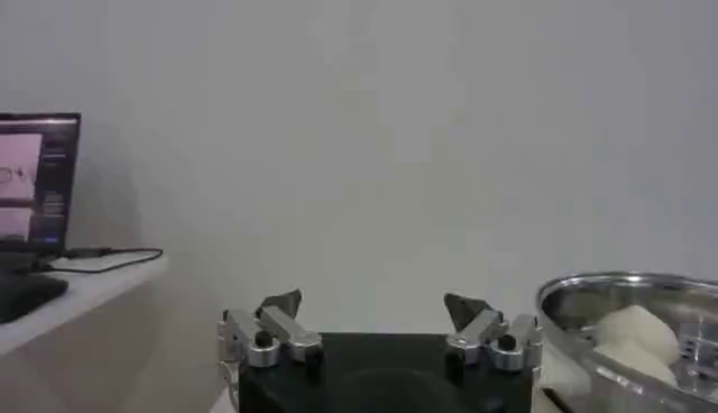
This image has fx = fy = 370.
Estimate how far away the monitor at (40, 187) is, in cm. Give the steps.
Real span ≈ 24.9 cm
Edges: (40, 115), (40, 253)
Span in pixels = 253 − 115 = 138 px
Distance from the camera = focal length × real span ÷ span in pixels = 370 × 24.9 ÷ 138 = 66.8 cm
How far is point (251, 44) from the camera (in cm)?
68.1
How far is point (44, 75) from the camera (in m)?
0.759
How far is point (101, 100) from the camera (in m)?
0.748
